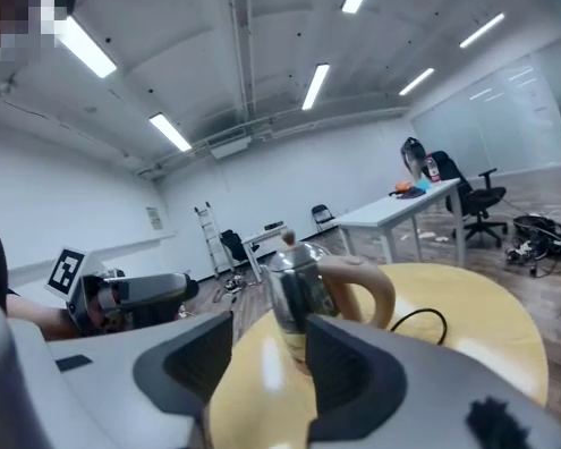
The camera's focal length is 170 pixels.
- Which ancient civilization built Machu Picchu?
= The Inca
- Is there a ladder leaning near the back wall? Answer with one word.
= Yes
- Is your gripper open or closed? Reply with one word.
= Open
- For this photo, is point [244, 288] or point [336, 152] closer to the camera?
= point [244, 288]
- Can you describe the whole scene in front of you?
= I'm in a large white-walled room with long ceiling lights, and a shiny metal pot with a tan handle stands on a round yellow table just beyond my gripper fingers. Behind it are a white table with some items on it, a black office chair and a ladder against the wall. Another device with a black-and-white square marker is off to the left.
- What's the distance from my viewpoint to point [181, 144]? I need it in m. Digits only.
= 2.74
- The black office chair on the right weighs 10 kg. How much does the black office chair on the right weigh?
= The black office chair weighs 10 kg.
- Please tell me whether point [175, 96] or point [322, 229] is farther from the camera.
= point [322, 229]
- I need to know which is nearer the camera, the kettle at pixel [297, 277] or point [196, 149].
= kettle at pixel [297, 277]
